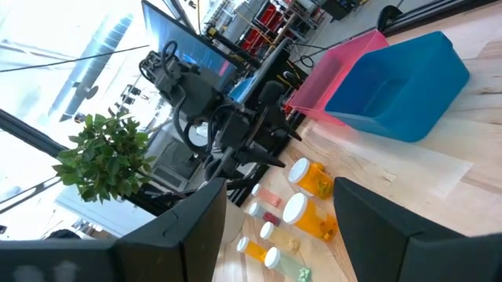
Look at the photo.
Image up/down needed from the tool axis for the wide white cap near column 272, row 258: down
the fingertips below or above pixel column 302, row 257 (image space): above
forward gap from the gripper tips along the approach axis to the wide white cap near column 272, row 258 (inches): 7
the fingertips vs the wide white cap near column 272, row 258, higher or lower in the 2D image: higher
